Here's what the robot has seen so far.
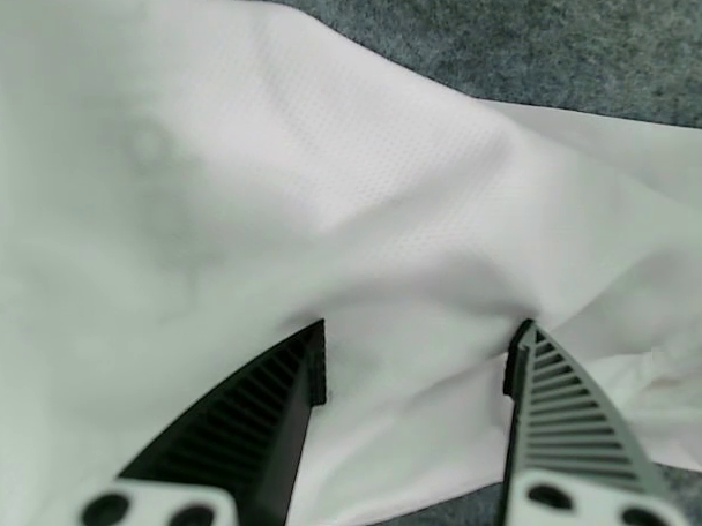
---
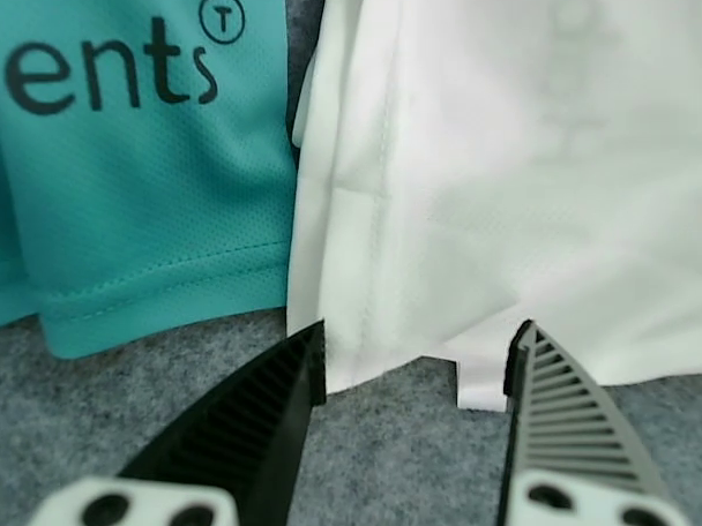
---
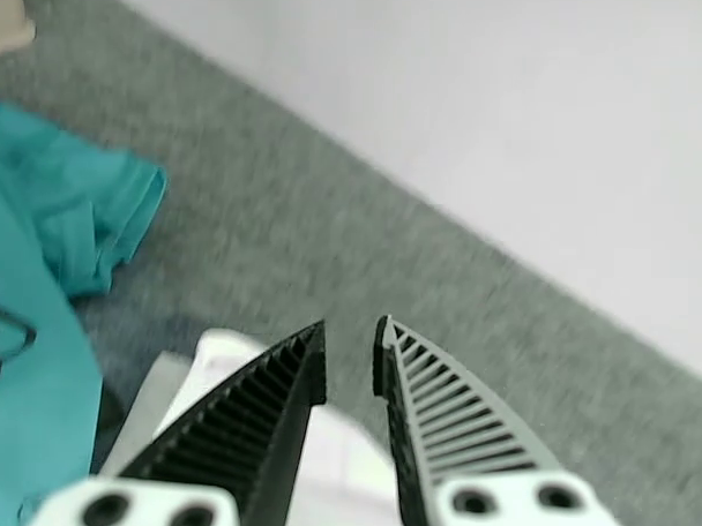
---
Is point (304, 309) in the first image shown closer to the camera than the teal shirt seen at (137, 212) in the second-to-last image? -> no
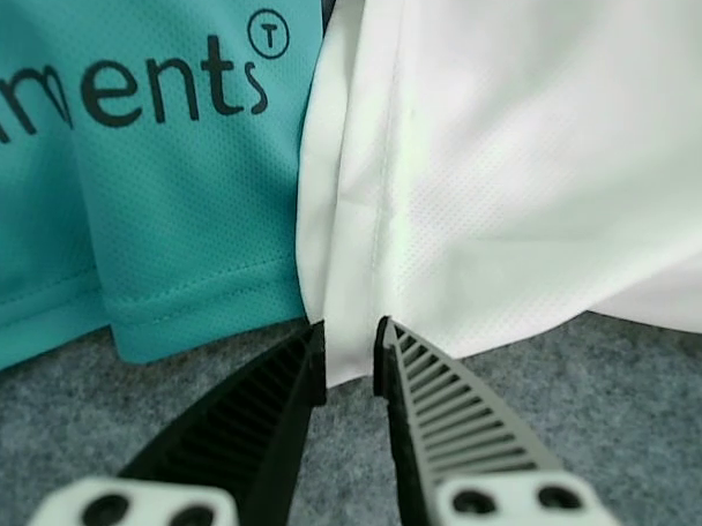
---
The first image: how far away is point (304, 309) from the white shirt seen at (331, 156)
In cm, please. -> 4.2 centimeters
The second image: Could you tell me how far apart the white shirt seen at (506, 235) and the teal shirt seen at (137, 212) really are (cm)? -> 9.3 centimeters
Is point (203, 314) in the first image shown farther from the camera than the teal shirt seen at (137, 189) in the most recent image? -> yes
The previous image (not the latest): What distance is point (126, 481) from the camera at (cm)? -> 7.7 centimeters
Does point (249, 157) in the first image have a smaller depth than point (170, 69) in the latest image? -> no
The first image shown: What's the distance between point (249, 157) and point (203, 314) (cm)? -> 4.4 centimeters
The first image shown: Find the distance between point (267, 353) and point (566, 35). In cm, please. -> 12.6 centimeters
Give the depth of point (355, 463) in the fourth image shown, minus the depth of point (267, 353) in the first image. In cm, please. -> 2.0 centimeters
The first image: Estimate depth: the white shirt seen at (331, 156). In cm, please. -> 13.9 centimeters
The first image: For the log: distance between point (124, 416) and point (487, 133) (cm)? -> 12.0 centimeters
